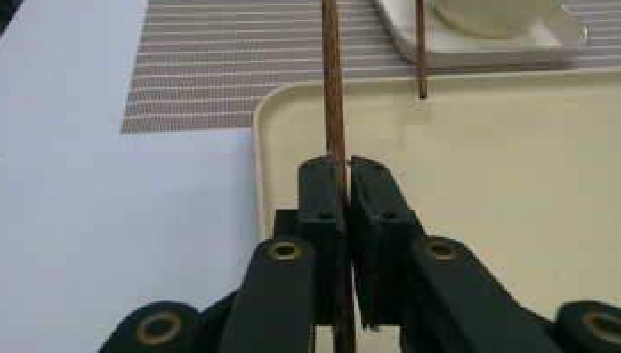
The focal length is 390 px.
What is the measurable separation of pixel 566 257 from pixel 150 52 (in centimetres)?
28.1

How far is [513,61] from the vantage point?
0.929 feet

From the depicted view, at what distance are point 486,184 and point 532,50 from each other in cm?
12.8

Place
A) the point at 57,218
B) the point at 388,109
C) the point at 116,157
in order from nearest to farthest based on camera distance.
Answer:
the point at 57,218
the point at 116,157
the point at 388,109

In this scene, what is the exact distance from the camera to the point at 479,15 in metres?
0.275

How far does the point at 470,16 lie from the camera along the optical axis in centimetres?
28.1

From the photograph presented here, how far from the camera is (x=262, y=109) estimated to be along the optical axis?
0.222 m

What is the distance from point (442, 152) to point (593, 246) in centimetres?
8.7

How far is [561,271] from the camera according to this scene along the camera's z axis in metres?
0.186

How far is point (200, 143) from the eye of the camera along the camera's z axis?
0.220 metres

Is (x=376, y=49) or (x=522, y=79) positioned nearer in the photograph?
(x=522, y=79)

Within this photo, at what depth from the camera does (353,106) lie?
244 millimetres

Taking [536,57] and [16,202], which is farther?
[536,57]

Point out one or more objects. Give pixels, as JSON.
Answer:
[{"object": "brown chopstick", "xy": [333, 61]}]

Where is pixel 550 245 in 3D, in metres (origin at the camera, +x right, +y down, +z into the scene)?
(0.119, 0.034, 0.194)

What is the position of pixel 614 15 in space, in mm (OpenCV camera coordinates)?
(272, -144, 346)

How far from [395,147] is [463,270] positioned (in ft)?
0.541

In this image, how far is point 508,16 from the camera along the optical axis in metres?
0.270
